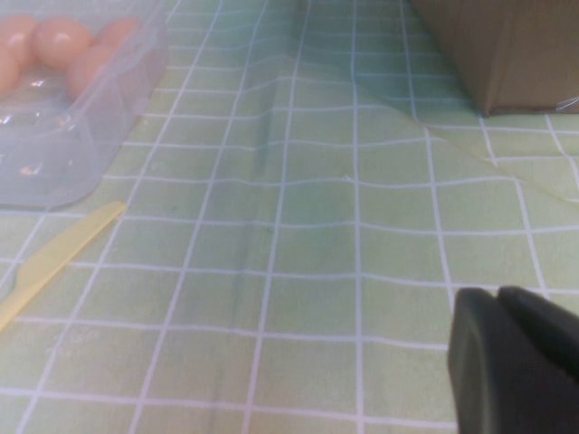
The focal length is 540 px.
From this vantage point, how far off is the point at <186, 67> in millimetres? Number only. 470
Depth estimate for the point at <474, 226>, please. (in millimetres) Number only. 304
What is the distance between the camera and the point at <174, 51> in millimetres? Number only. 494
I need to know which of the point at <460, 61> and the point at <71, 205> is farther from the camera. point at <460, 61>
